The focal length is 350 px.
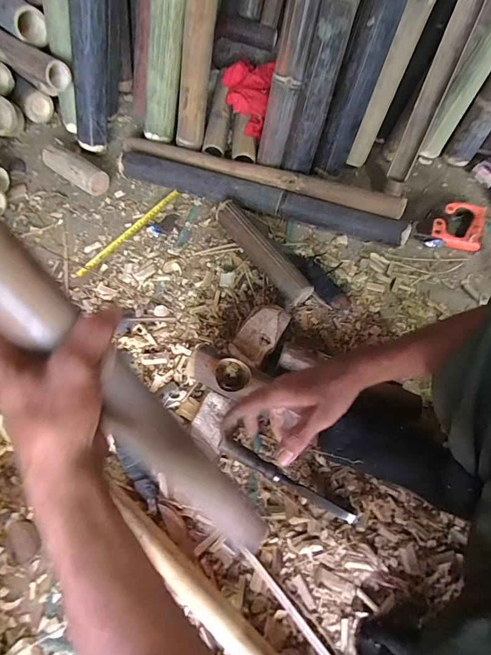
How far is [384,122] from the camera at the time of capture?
2.699ft

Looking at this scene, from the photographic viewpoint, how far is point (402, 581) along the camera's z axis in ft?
1.73

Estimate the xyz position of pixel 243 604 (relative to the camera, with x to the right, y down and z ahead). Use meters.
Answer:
(-0.004, 0.405, 0.510)

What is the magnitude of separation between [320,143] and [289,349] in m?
0.50

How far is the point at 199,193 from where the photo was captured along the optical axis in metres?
0.78

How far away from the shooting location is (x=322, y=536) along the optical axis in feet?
1.80

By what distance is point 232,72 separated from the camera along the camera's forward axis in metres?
0.83

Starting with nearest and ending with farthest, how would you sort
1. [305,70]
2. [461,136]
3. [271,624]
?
[271,624] < [305,70] < [461,136]

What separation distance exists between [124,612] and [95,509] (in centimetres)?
5.8

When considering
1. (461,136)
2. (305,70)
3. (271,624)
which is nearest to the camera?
(271,624)

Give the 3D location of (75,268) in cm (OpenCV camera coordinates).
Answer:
(-35.8, -12.5, 73.8)

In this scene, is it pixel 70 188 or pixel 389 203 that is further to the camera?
pixel 70 188

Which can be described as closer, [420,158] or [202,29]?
[202,29]

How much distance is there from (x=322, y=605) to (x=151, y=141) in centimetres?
96.4

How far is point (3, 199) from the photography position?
760 mm

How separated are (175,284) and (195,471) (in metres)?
0.45

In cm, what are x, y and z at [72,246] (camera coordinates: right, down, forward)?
(-37.6, -17.8, 76.2)

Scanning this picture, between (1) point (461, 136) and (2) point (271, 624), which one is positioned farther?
(1) point (461, 136)

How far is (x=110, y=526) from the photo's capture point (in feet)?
0.73

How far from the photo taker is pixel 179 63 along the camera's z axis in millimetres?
734

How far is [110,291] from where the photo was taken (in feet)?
2.35

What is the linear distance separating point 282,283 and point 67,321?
0.48 meters

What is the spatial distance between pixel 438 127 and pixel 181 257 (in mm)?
662
